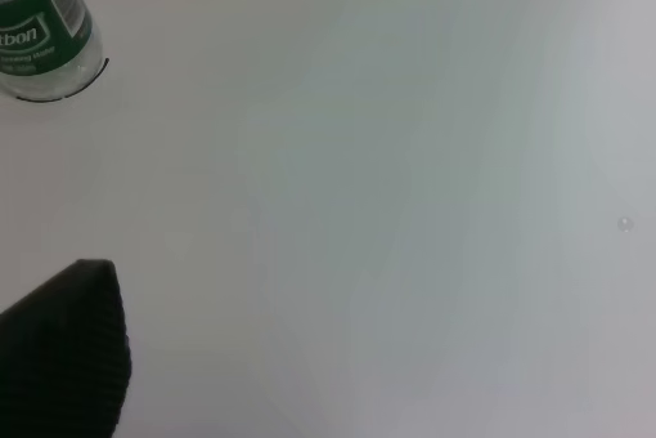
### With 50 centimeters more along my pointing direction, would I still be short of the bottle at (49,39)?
No.

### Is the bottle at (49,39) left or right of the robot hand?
left

